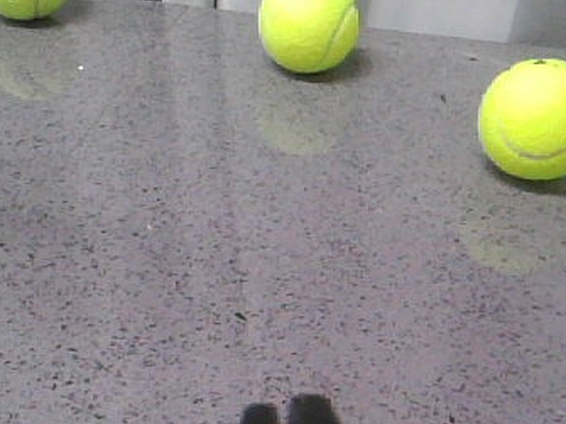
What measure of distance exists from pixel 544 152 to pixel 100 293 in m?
0.244

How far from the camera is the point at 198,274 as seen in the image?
0.385m

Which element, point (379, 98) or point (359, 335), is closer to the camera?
point (359, 335)

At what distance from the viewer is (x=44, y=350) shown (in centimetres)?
33.8

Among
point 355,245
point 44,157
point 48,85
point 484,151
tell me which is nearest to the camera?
point 355,245

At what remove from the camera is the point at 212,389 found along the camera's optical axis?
12.82 inches

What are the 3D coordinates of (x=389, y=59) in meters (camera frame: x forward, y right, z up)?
(0.611, 0.078, 0.111)

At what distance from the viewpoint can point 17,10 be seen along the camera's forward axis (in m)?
0.603

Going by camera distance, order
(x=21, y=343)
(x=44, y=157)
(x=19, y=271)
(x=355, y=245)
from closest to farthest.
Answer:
(x=21, y=343) < (x=19, y=271) < (x=355, y=245) < (x=44, y=157)

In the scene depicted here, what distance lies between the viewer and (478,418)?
32.2 centimetres

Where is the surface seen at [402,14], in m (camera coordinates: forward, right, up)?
(0.681, 0.097, 0.160)

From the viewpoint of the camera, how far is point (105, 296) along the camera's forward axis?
369 mm

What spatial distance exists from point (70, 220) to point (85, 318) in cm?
7.6

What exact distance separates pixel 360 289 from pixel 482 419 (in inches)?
3.43

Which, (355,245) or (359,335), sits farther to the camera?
(355,245)

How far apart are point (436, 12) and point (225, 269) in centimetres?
36.6

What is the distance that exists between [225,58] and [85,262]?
25.1 centimetres

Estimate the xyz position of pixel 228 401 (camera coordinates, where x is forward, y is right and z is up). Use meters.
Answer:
(0.321, -0.021, -0.073)

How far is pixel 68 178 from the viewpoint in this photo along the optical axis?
44.9cm

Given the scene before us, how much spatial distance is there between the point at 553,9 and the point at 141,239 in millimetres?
409

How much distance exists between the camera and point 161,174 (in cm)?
45.8

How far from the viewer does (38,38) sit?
1.975 ft

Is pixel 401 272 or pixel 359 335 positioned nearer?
pixel 359 335
